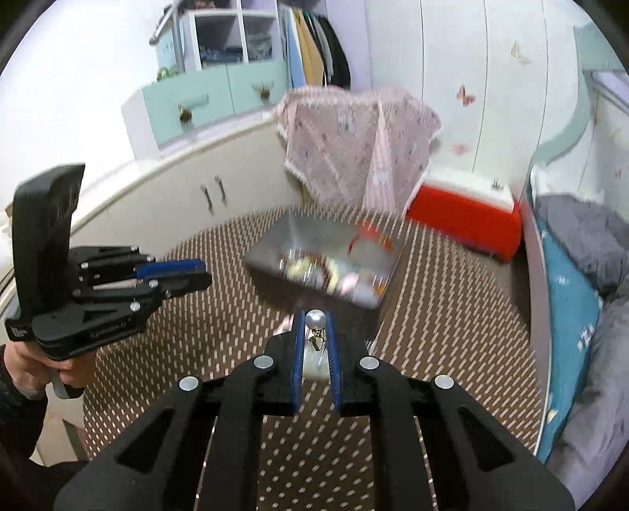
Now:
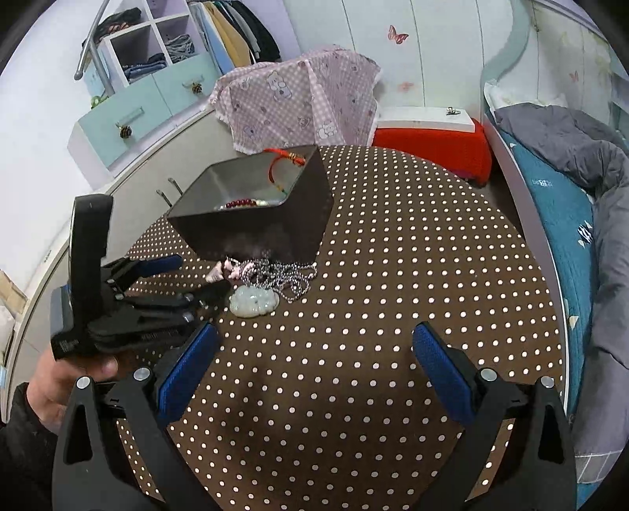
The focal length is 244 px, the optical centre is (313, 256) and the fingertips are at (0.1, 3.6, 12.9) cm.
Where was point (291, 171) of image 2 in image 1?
[371, 246]
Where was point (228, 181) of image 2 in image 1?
[303, 231]
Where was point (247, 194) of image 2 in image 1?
[317, 246]
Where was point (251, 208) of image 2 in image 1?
[341, 297]
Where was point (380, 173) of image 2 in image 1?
[433, 256]
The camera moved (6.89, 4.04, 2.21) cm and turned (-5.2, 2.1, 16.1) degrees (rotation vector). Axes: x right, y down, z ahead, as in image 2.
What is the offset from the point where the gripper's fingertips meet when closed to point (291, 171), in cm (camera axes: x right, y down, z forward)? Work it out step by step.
Same point in image 1: (371, 246)
Lens distortion: small
Without the rotation = (371, 246) rotated by (5.2, -2.1, -16.1) degrees = (354, 210)
Shift in x = 354 - 291 = 63 px
Pixels from centre = 354 - 313 = 41 px
Depth = (focal length × move right - pixels from centre × move ahead) / shift = (244 × 6.89 - 41 × 2.21) / 63 = (1681.16 - 90.61) / 63 = 1590.55 / 63 = 25.2 cm
Right of the camera ≈ -2.4 cm
Down from the camera ≈ -9.2 cm
Offset = (right, down, depth) - fingertips = (-2.4, -9.2, 25.2) - (0.1, 3.6, 12.9) = (-2.5, -12.8, 12.3) cm
Is that point where the fingertips would close? no
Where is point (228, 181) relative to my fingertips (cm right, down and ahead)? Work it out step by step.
Same point in image 1: (303, 231)
Lens distortion: too large to triangulate
Estimated depth ≈ 27.0 cm
Right of the camera ≈ -10.2 cm
Down from the camera ≈ -9.0 cm
Offset = (right, down, depth) - fingertips = (-10.2, -9.0, 27.0) - (0.1, 3.6, 12.9) = (-10.3, -12.6, 14.1) cm
Is that point where the fingertips would close? no
